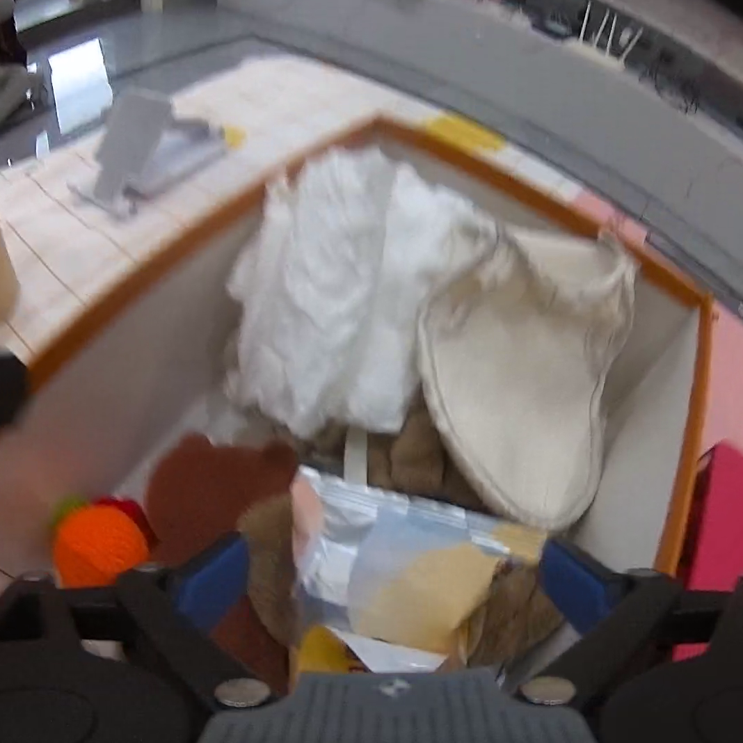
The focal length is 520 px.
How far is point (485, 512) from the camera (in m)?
0.219
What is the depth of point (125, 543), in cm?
18.1
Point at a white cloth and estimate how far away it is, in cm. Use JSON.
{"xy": [341, 268], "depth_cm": 19.8}
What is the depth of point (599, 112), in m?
1.300
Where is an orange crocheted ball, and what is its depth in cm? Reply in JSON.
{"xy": [97, 544], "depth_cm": 17.7}
